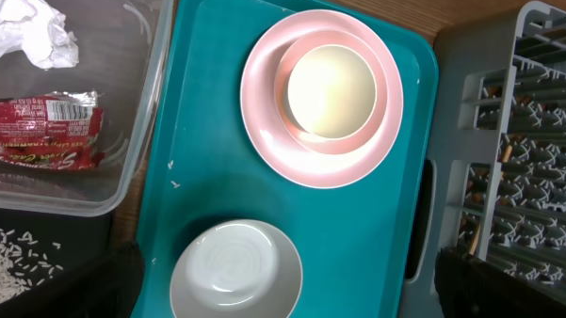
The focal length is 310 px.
In the plane normal to the approach direction, the tool must move to align with the small pink bowl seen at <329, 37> by 3.6 cm right and 4.1 cm up.
In the left-right direction, the red wrapper is displaced from the claw by 20.5 cm left.
The tray seen at <345, 223> sits 27.6 cm from the gripper's fingertips.
The approach depth from the fingertips to the small pink bowl is about 23.5 cm.
